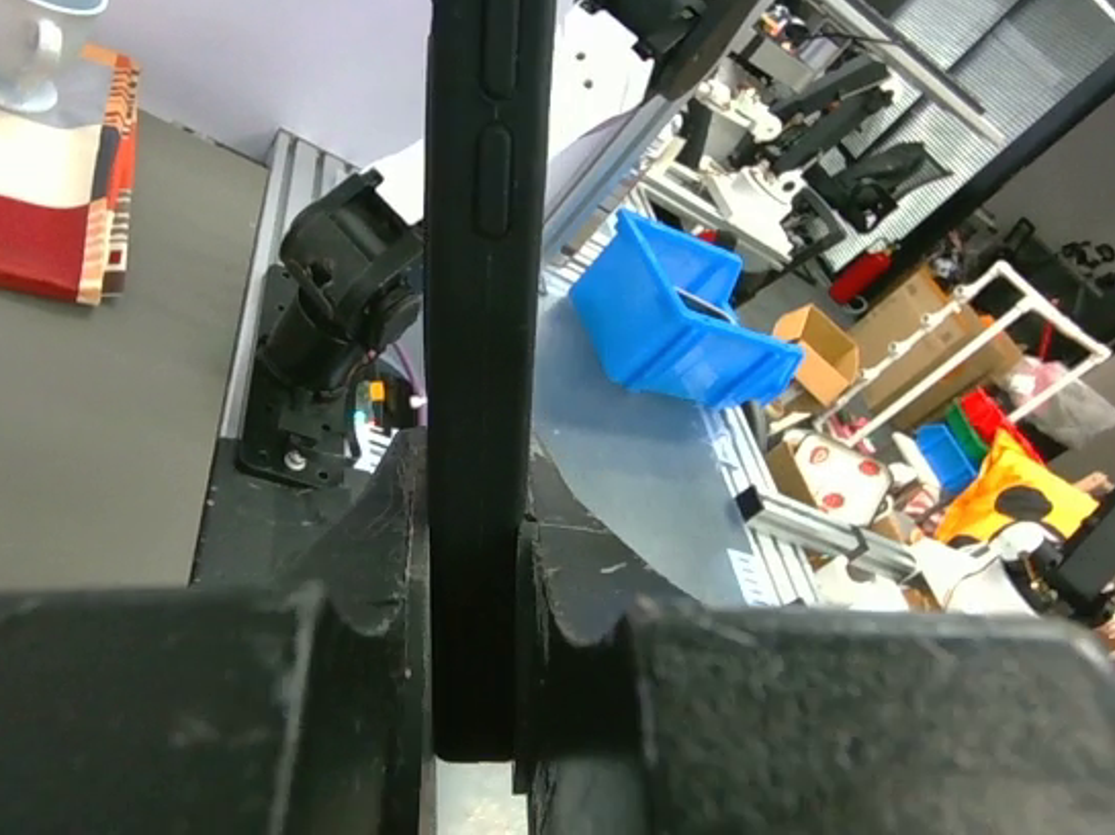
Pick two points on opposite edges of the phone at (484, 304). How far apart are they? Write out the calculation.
Real span ≈ 1.2 cm
Opposite edges: (425, 301), (538, 308)
Apparent span = sqrt((538 - 425)^2 + (308 - 301)^2) = 113 px
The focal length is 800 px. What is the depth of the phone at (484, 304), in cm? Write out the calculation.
Distance = focal length * real span / apparent span = 800 * 1.2 / 113 = 8.5 cm
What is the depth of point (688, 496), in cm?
10.7
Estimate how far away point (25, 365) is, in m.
0.446
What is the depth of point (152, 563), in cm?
8.5
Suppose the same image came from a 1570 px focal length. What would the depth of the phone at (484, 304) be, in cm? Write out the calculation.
Distance = focal length * real span / apparent span = 1570 * 1.2 / 113 = 16.7 cm
